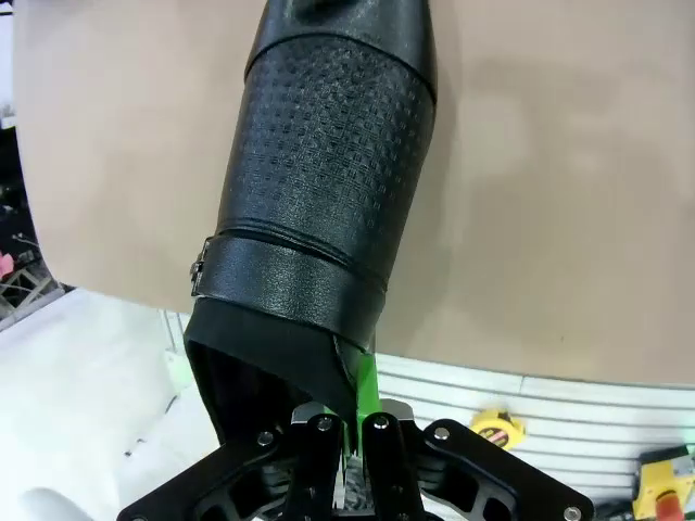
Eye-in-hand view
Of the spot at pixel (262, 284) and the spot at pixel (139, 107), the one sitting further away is the spot at pixel (139, 107).
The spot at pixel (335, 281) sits 0.113 meters from the camera.
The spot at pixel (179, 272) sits 0.321 meters from the camera.
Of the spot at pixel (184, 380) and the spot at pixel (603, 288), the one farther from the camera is the spot at pixel (184, 380).
